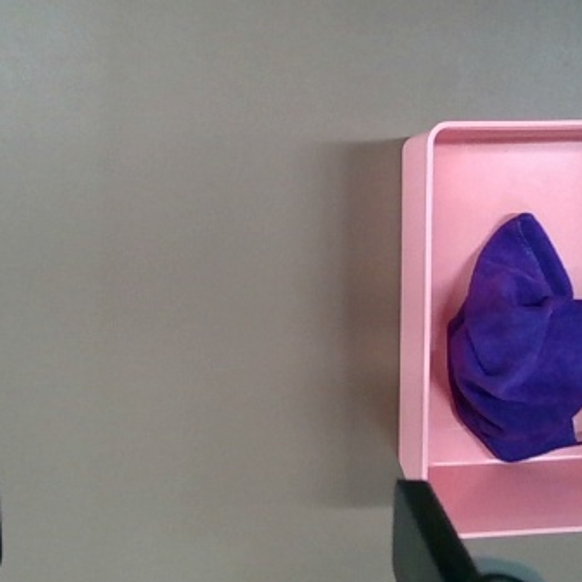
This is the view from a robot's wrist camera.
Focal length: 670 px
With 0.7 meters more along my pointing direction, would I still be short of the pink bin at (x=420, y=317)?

No

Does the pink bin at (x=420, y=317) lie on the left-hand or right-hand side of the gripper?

Right

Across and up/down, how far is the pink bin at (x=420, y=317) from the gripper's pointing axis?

Right: 0.146 meters, down: 0.032 meters

